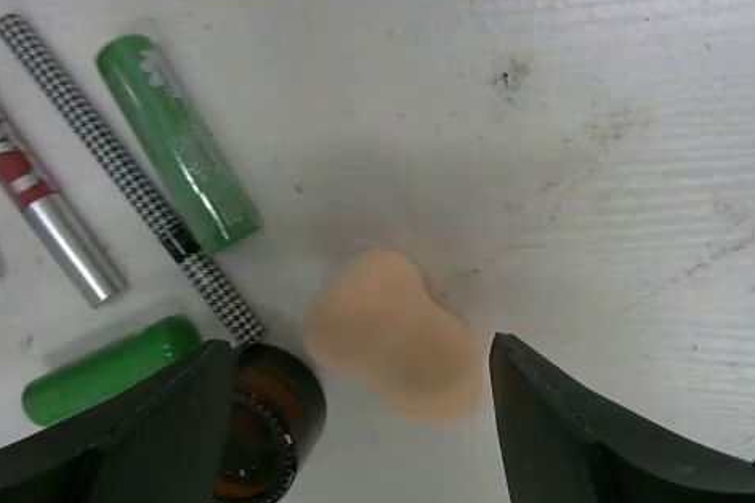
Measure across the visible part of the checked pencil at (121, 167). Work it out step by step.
Real size ≈ 13.0 cm
Endpoints: (4, 16), (256, 341)
Size in pixels = sqrt((256 - 4)^2 + (341 - 16)^2) = 411 px
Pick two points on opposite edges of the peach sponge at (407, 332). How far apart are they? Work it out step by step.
Real size ≈ 3.3 cm
Endpoints: (375, 389), (431, 293)
Size in pixels = sqrt((431 - 375)^2 + (389 - 293)^2) = 111 px
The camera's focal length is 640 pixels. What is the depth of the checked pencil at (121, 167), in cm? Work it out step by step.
Depth = focal length * real size / size in pixels = 640 * 13.0 / 411 = 20.2 cm
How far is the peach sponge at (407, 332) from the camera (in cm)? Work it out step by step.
Depth = focal length * real size / size in pixels = 640 * 3.3 / 111 = 19.0 cm
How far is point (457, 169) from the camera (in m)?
0.184
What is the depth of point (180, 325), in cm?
21.1
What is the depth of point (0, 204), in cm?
22.1
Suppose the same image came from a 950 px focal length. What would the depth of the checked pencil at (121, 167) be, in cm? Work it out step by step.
Depth = focal length * real size / size in pixels = 950 * 13.0 / 411 = 30.0 cm
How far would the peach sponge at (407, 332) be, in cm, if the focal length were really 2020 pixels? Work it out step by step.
Depth = focal length * real size / size in pixels = 2020 * 3.3 / 111 = 60.1 cm
